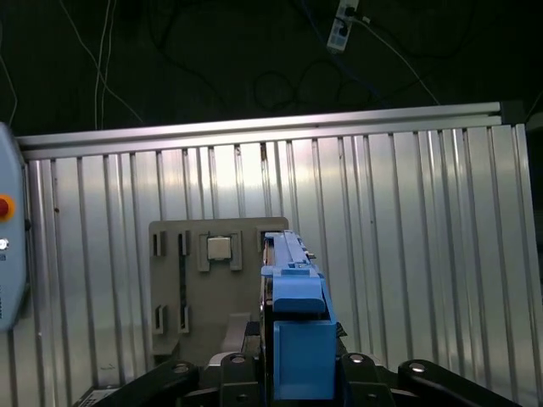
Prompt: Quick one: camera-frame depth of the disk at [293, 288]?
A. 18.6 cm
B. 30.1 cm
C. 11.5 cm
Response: C

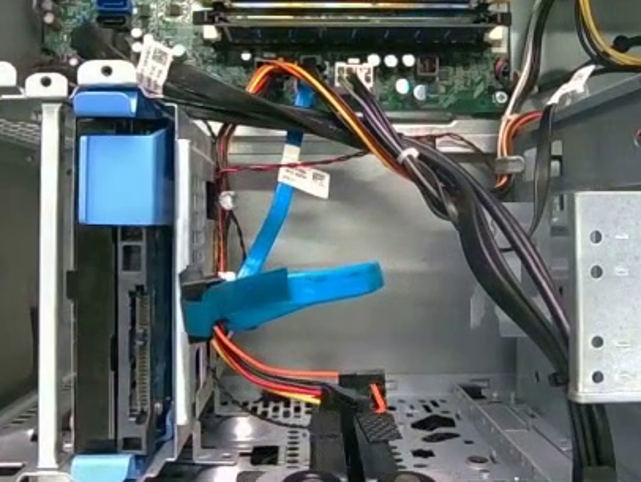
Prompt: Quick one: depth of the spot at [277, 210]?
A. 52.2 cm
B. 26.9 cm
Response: B

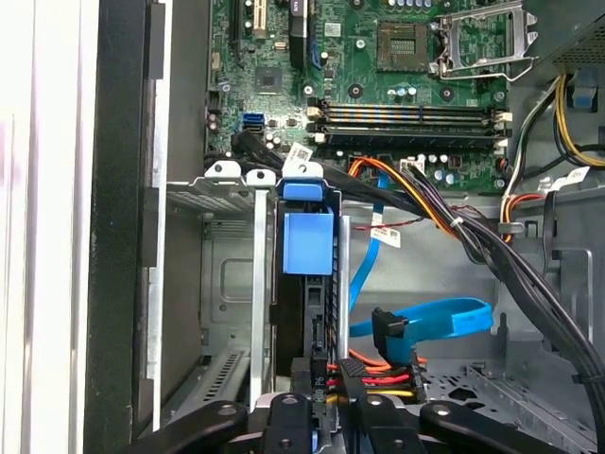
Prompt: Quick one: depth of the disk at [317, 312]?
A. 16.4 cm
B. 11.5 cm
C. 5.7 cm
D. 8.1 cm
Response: A

